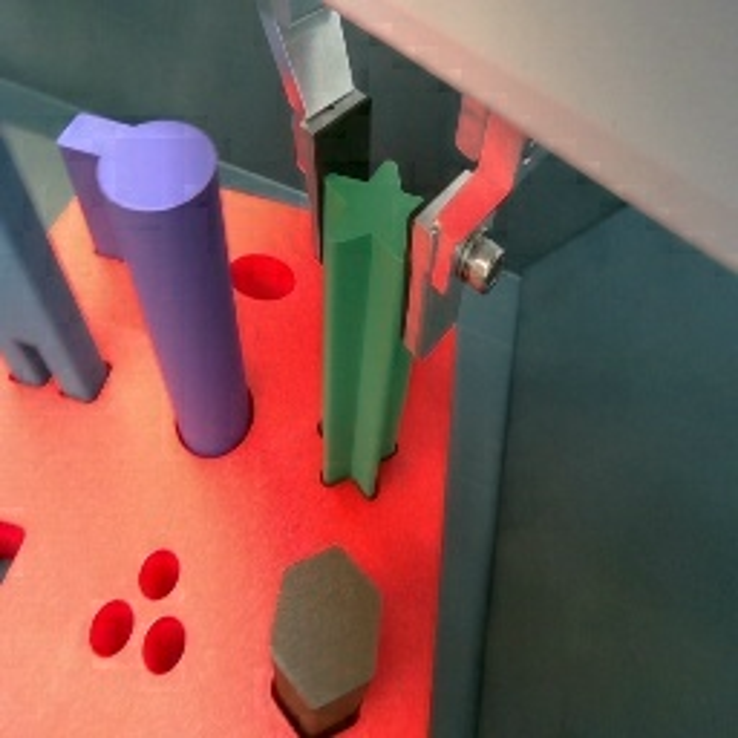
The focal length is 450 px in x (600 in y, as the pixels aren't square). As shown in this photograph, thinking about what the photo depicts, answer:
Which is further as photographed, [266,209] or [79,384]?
[266,209]

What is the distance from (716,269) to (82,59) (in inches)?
17.88

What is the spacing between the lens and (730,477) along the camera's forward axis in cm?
18.0

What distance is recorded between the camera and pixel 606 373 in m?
0.245

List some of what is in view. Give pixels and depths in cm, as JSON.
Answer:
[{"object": "purple cylinder", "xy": [180, 275], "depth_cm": 14.0}, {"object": "grey hexagonal peg", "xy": [318, 627], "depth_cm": 12.9}]

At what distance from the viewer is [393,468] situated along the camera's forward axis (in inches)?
8.13

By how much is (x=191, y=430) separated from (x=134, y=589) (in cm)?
5.0

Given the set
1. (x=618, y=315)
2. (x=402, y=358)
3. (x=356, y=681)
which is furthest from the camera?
(x=618, y=315)

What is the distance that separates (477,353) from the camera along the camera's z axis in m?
0.307

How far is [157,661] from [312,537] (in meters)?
0.068

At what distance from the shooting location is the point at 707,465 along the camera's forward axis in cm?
18.7

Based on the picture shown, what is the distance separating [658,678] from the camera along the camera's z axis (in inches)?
6.43

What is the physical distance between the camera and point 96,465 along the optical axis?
0.627 ft

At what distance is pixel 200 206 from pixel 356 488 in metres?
0.111

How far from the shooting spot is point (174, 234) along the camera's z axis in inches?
5.14

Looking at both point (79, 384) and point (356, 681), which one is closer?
point (356, 681)

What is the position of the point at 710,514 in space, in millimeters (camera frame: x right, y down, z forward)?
(140, 44, 178)

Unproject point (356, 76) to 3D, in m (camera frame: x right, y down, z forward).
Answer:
(-0.003, -0.152, 0.310)
